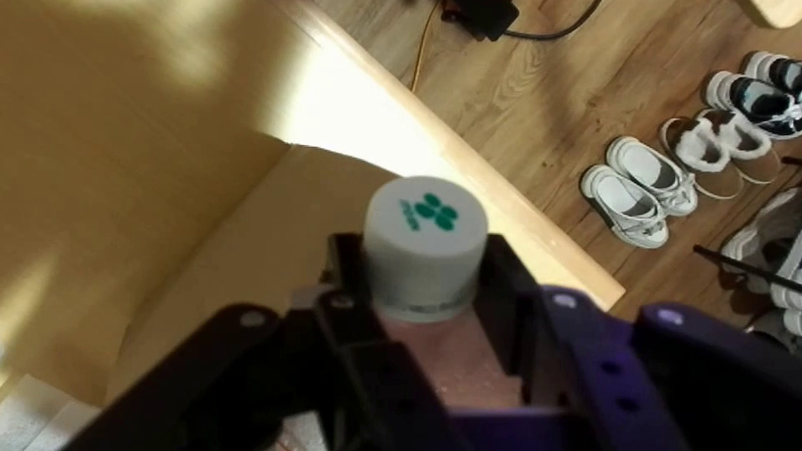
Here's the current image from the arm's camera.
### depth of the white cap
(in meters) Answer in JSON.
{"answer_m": 0.15}

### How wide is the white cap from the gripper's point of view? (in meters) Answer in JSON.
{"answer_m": 0.03}

